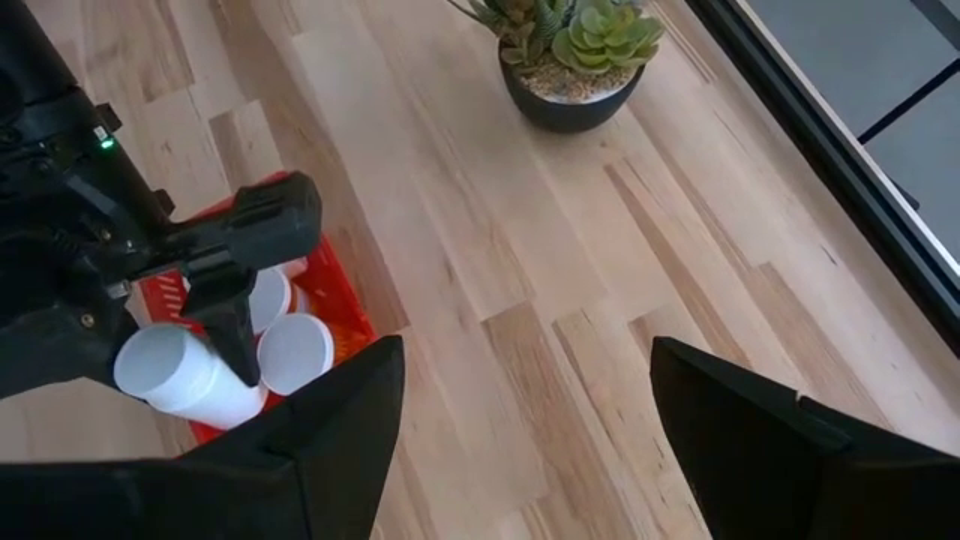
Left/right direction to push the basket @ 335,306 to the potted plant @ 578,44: right.
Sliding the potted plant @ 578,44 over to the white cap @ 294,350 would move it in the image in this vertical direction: down.
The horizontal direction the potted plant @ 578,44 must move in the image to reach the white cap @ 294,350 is left.
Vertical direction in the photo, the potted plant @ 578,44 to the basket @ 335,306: down.
